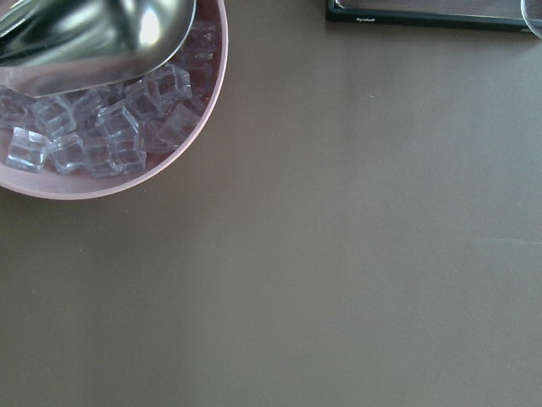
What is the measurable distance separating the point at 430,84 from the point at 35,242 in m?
0.38

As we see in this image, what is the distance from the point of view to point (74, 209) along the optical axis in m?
0.34

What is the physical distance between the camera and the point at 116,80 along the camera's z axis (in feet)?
0.87

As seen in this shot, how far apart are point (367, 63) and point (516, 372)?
31.7 cm

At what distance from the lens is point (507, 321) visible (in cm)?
36.1

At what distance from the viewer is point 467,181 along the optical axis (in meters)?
0.36

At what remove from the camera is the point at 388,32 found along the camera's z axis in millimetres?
351

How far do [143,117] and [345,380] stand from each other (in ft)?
0.93

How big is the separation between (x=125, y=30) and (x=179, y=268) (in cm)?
19.7

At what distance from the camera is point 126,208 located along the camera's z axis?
13.62 inches

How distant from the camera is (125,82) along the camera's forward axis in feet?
0.92

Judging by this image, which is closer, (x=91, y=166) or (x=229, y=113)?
(x=91, y=166)

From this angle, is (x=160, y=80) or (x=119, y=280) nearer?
(x=160, y=80)

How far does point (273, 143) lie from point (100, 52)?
15.4 centimetres

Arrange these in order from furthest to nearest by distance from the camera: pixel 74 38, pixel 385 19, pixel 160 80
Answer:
pixel 385 19 → pixel 160 80 → pixel 74 38

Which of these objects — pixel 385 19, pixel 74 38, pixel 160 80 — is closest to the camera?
pixel 74 38

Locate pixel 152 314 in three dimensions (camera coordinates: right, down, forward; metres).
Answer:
(-0.106, 0.100, 0.349)

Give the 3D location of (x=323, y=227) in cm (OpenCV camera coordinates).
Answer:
(4.7, 2.3, 35.3)

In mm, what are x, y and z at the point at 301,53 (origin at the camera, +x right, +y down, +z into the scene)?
(26, -132, 348)

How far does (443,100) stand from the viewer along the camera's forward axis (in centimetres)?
35.4

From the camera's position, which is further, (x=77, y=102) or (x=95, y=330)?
(x=95, y=330)

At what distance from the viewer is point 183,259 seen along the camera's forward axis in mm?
349

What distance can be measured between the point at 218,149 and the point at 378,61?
0.16 meters
